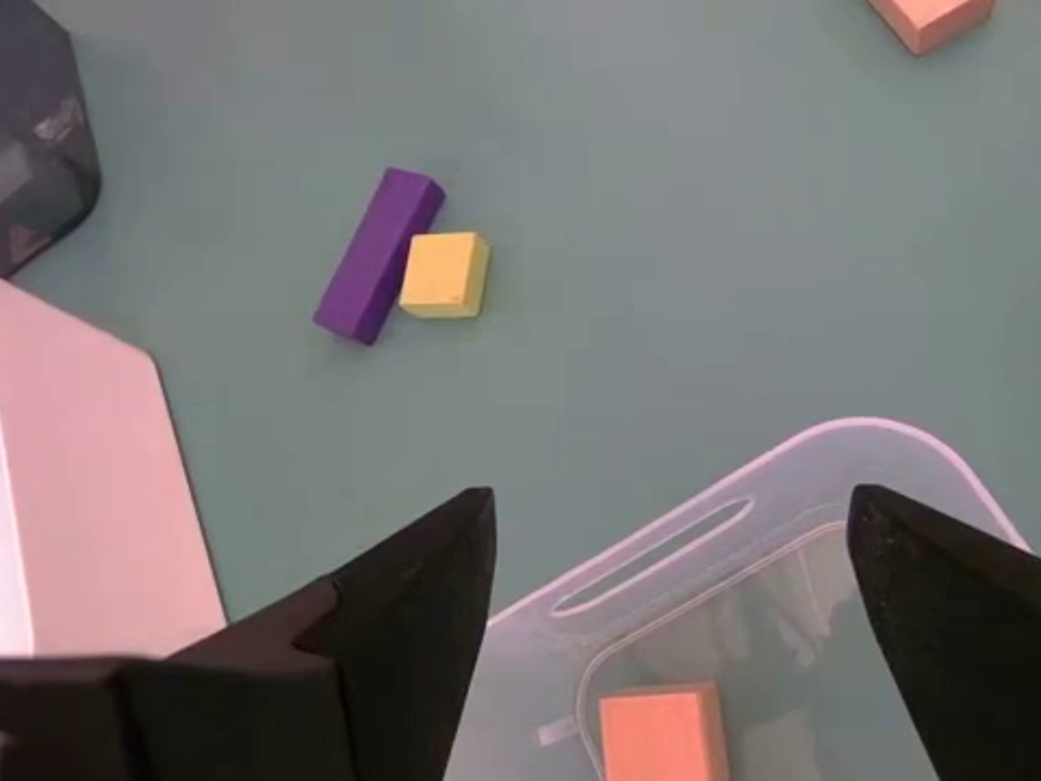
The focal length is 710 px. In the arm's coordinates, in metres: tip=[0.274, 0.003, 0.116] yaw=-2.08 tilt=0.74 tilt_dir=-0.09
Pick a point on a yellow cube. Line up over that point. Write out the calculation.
Yellow cube: pixel (447, 263)
Going straight down, the gripper lands at: (776, 567)
Offset right in the image ≈ -0.118 m
Offset up in the image ≈ 0.121 m
Image right, in the arm's axes = (cos(yaw), sin(yaw)) = (cos(-2.08), sin(-2.08)) = (-0.487, -0.873)
Image up, in the arm's axes = (-sin(yaw), cos(yaw)) = (0.873, -0.487)
Move = offset right × image right + offset up × image up = -0.118 × (-0.487, -0.873) + 0.121 × (0.873, -0.487) = (0.163, 0.044) m
Goal = tip + move = (0.274, 0.003) + (0.163, 0.044) = (0.437, 0.047) m
Length of the move = √(0.163² + 0.044²) = 0.169 m
Lined up to begin with (within 0.02 m)? 0.169 ≥ 0.02, so no
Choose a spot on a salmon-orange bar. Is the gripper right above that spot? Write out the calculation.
Salmon-orange bar: pixel (664, 725)
Going straight down, the gripper lands at: (776, 567)
Offset right in the image ≈ -0.028 m
Offset up in the image ≈ -0.043 m
Image right, in the arm's axes = (cos(yaw), sin(yaw)) = (cos(-2.08), sin(-2.08)) = (-0.487, -0.873)
Image up, in the arm's axes = (-sin(yaw), cos(yaw)) = (0.873, -0.487)
Move = offset right × image right + offset up × image up = -0.028 × (-0.487, -0.873) + (-0.043) × (0.873, -0.487) = (-0.024, 0.045) m
Goal = tip + move = (0.274, 0.003) + (-0.024, 0.045) = (0.250, 0.048) m
Length of the move = √((-0.024)² + 0.045²) = 0.051 m
Lined up (within 0.02 m)? 0.051 ≥ 0.02, so no
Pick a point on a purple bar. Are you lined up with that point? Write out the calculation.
Purple bar: pixel (354, 304)
Going straight down, the gripper lands at: (776, 567)
Offset right in the image ≈ -0.162 m
Offset up in the image ≈ 0.110 m
Image right, in the arm's axes = (cos(yaw), sin(yaw)) = (cos(-2.08), sin(-2.08)) = (-0.487, -0.873)
Image up, in the arm's axes = (-sin(yaw), cos(yaw)) = (0.873, -0.487)
Move = offset right × image right + offset up × image up = -0.162 × (-0.487, -0.873) + 0.110 × (0.873, -0.487) = (0.175, 0.088) m
Goal = tip + move = (0.274, 0.003) + (0.175, 0.088) = (0.449, 0.091) m
Length of the move = √(0.175² + 0.088²) = 0.196 m
Lined up (within 0.02 m)? 0.196 ≥ 0.02, so no
